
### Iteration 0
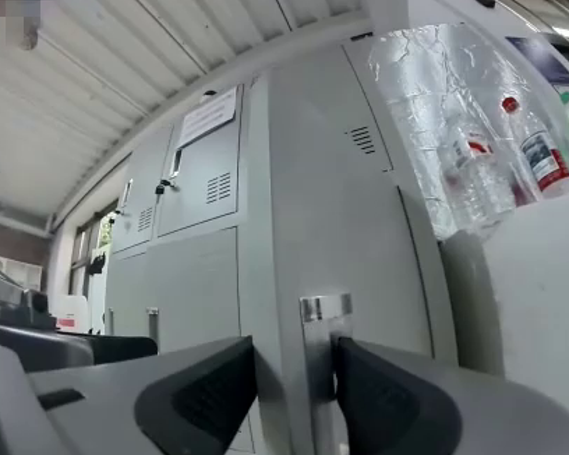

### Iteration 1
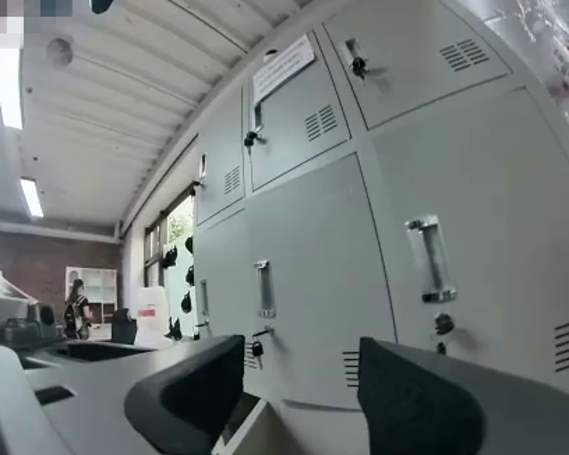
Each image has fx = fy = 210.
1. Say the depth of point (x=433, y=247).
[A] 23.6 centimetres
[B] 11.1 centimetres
A
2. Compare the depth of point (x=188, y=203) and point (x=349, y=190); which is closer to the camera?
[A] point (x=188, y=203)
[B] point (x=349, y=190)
B
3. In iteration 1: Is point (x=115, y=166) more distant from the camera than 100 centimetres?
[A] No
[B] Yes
B
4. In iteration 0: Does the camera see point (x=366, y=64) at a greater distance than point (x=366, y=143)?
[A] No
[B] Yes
B
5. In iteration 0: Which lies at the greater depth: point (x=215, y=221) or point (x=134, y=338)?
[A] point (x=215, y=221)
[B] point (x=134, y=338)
A
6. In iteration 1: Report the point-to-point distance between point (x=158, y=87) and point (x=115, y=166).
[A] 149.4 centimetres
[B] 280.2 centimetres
A
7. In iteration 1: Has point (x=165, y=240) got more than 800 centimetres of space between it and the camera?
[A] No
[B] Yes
A
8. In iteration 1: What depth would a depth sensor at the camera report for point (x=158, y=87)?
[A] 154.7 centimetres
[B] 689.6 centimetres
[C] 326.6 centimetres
A
